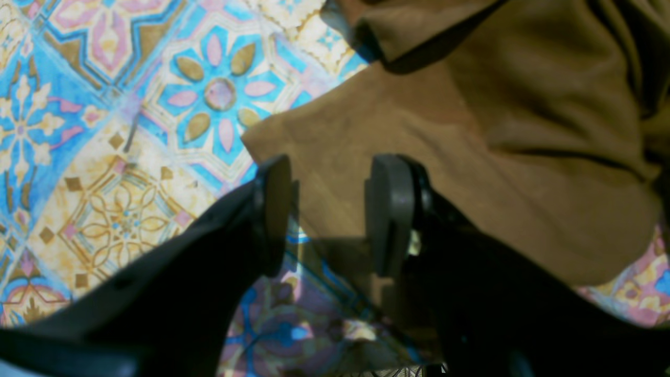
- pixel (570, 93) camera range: 13.2 centimetres
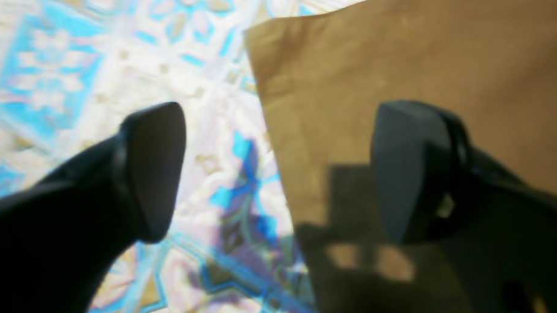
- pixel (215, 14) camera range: 20.0 centimetres
